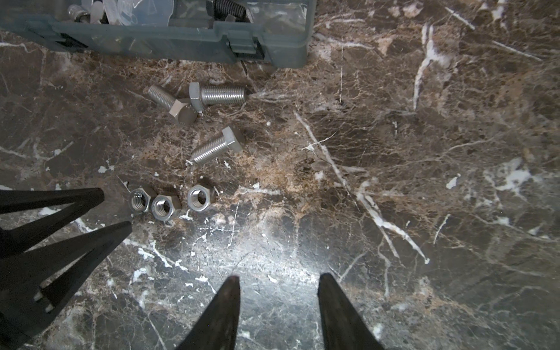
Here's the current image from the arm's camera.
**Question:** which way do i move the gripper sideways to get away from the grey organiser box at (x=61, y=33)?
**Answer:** right

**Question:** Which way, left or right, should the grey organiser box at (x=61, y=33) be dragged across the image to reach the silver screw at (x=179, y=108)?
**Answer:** right

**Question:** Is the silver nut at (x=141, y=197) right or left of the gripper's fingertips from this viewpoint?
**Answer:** left

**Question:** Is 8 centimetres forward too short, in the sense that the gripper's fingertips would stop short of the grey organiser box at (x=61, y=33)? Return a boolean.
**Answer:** true

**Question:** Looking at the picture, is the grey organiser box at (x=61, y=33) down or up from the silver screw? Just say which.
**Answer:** up

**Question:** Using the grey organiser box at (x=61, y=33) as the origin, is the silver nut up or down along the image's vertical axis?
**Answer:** down

